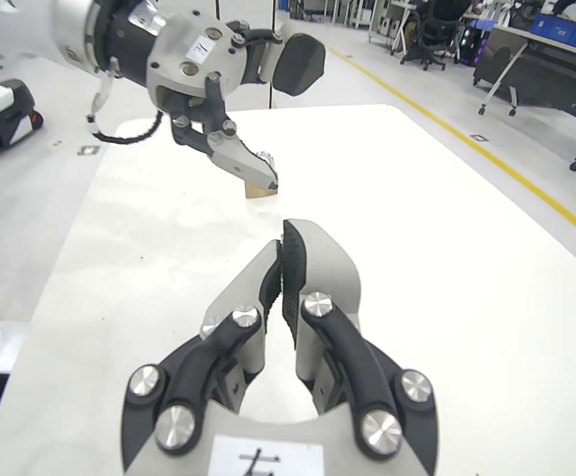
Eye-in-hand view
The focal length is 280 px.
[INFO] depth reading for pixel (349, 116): 59 centimetres
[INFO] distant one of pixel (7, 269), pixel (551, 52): Pixel (551, 52)
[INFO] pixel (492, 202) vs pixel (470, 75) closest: Pixel (492, 202)
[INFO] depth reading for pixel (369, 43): 533 centimetres
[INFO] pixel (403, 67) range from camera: 418 centimetres
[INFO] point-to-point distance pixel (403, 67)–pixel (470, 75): 98 centimetres
